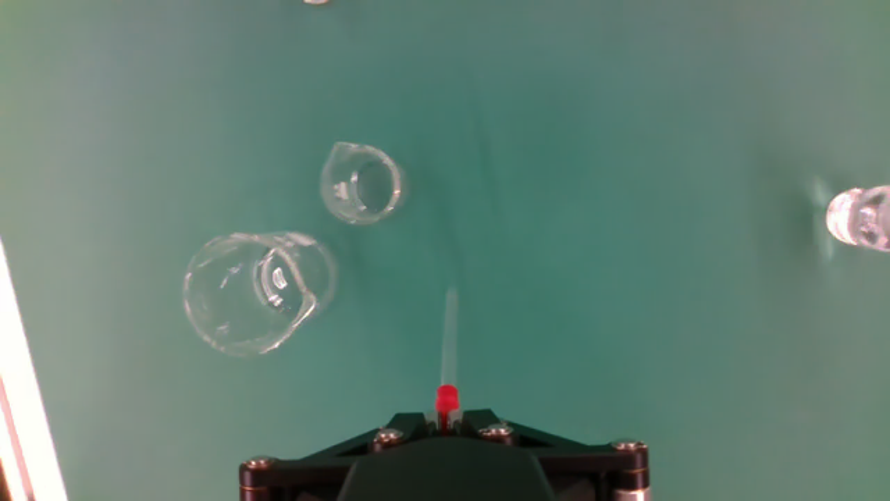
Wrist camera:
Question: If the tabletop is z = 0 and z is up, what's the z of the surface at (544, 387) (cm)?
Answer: 0.0

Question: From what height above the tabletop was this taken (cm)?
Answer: 54.0

